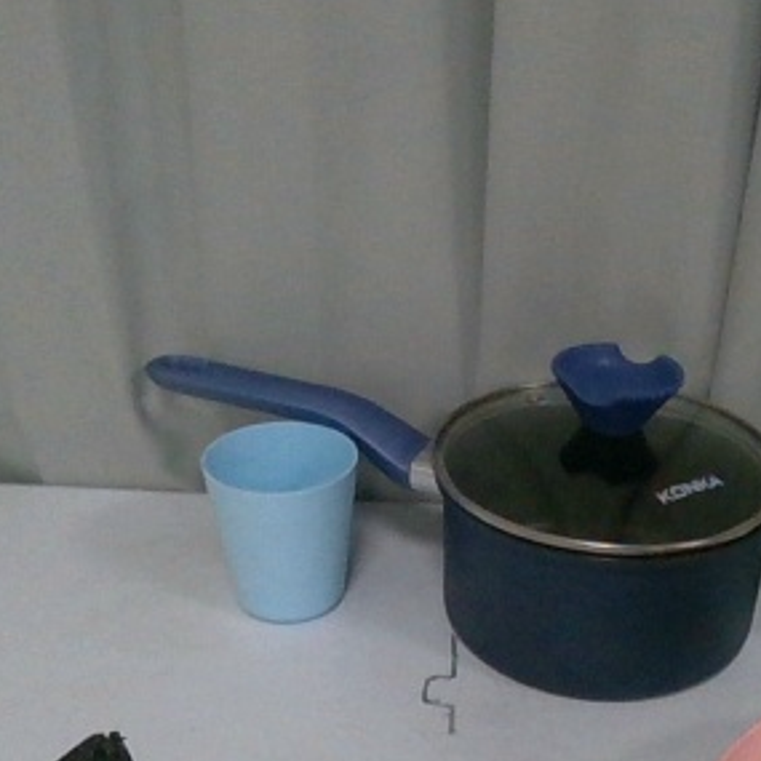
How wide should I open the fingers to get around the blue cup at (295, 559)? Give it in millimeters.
65 mm
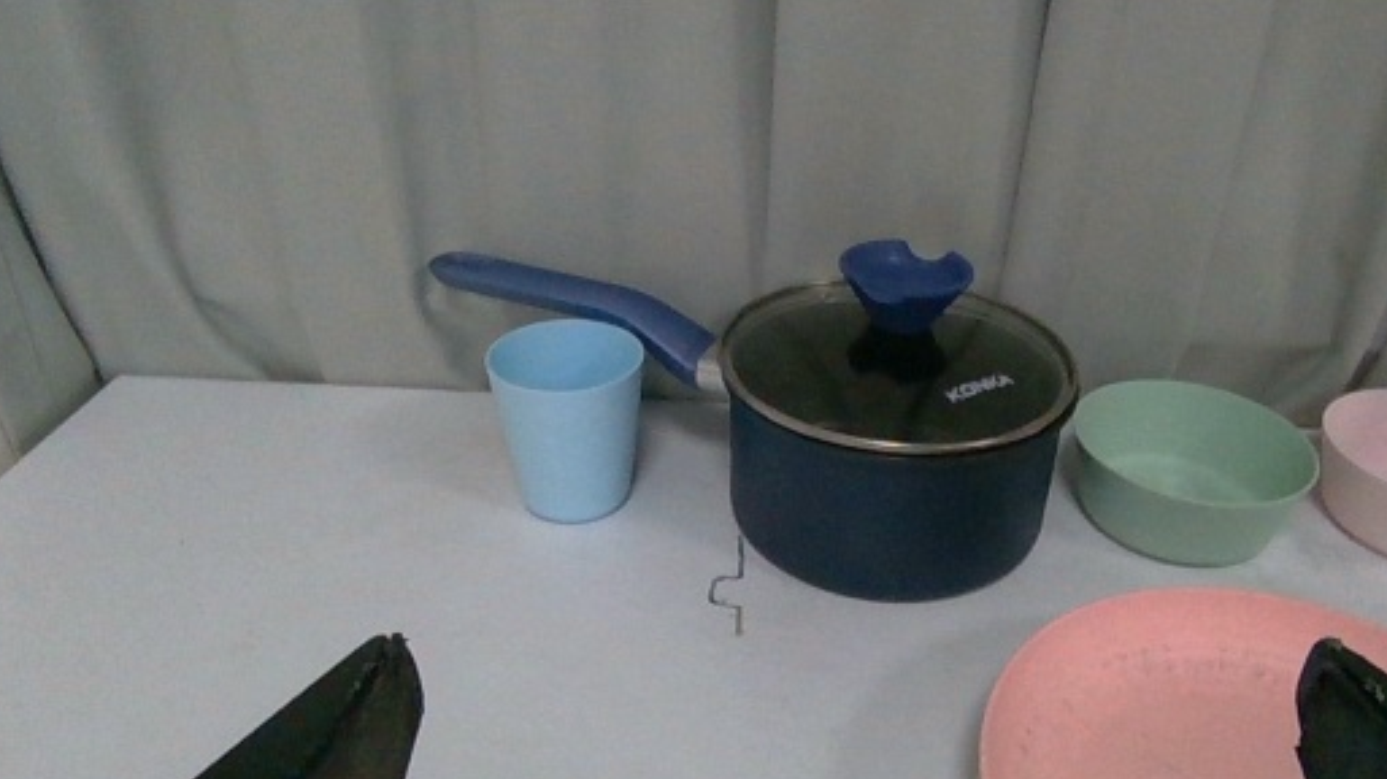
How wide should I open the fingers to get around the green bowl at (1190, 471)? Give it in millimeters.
116 mm
